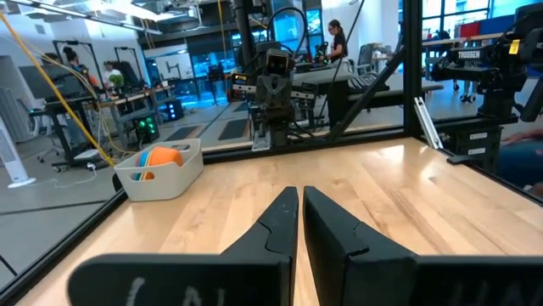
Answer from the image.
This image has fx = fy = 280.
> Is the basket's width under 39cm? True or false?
True
